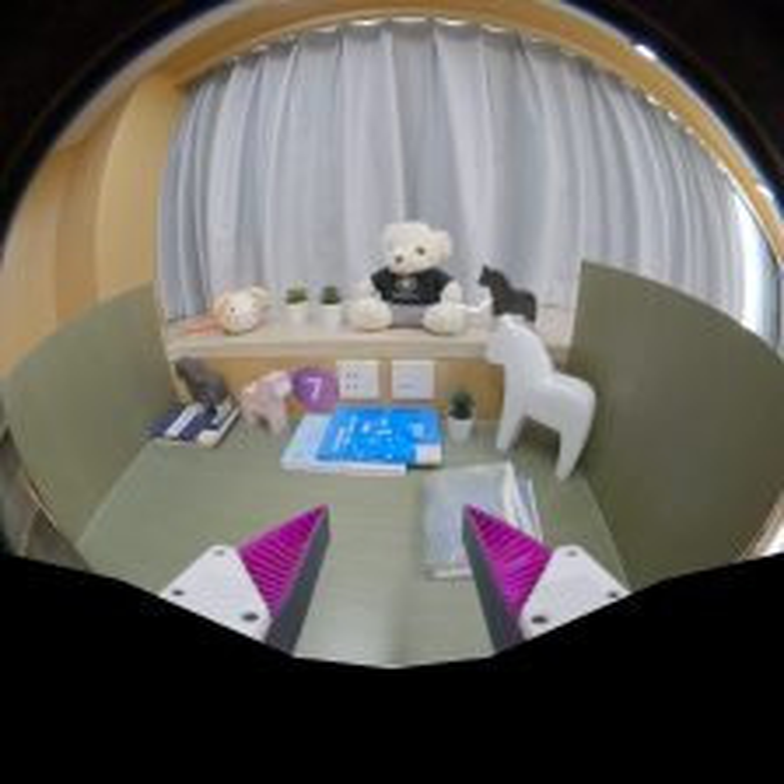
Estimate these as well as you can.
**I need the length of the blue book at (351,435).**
23.6 cm

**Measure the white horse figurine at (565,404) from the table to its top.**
24.5 cm

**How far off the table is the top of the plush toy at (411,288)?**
42.0 cm

